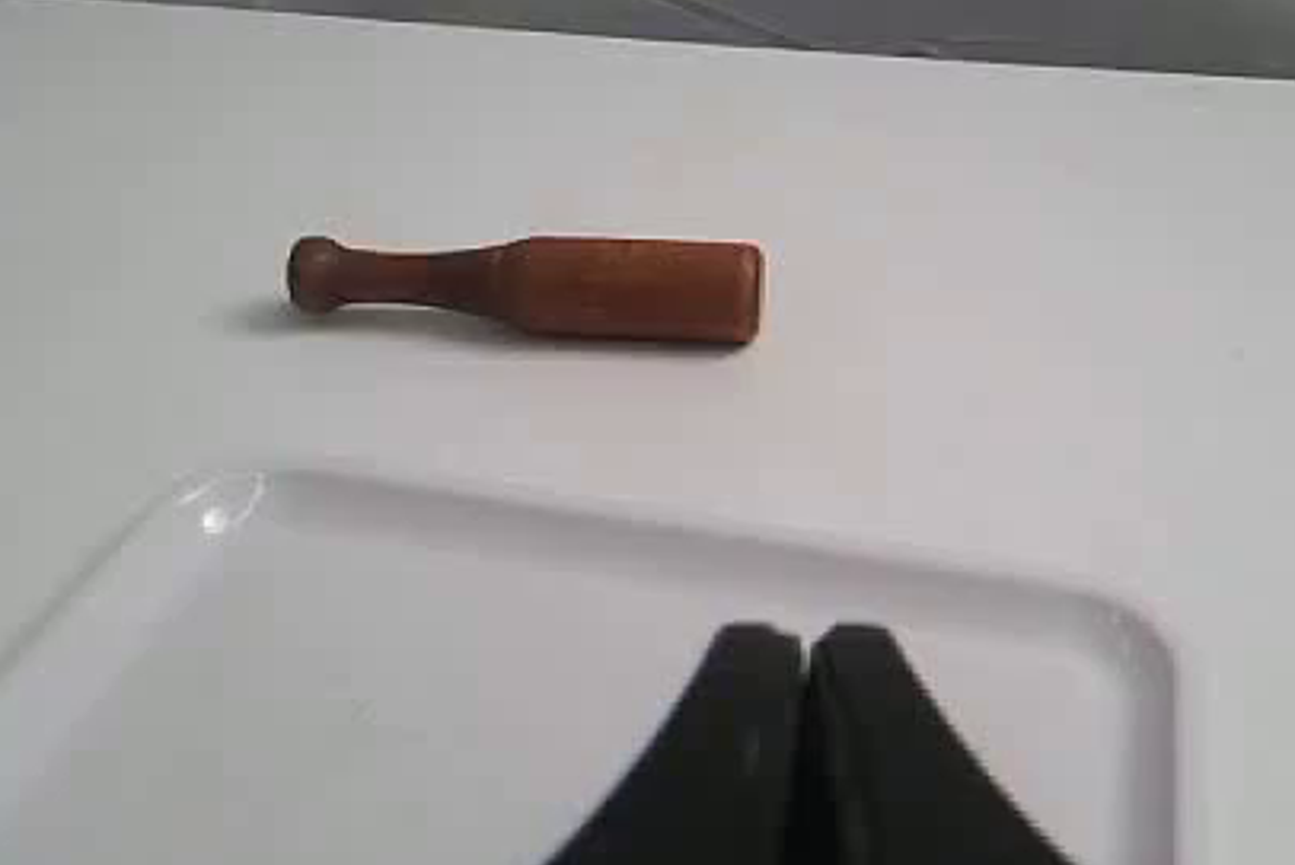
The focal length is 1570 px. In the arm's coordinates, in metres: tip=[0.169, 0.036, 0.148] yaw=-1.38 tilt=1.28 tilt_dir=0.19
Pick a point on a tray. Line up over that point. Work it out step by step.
Tray: pixel (247, 735)
Where the gripper would land: below the picture
Gap right in the picture ≈ -0.115 m
Gap up in the picture ≈ 0.159 m
Picture right, in the arm's axes = (cos(yaw), sin(yaw)) = (cos(-1.38), sin(-1.38)) = (0.190, -0.982)
Picture up, in the arm's axes = (-sin(yaw), cos(yaw)) = (0.982, 0.190)
Move = gap right * picture right + gap up * picture up = -0.115 * (0.190, -0.982) + 0.159 * (0.982, 0.190) = (0.134, 0.143) m
Target = tip + move = (0.169, 0.036) + (0.134, 0.143) = (0.303, 0.179) m
Distance to move = sqrt(0.134^2 + 0.143^2) = 0.196 m
Already lined up (within 0.02 m)? 0.196 >= 0.02, so no
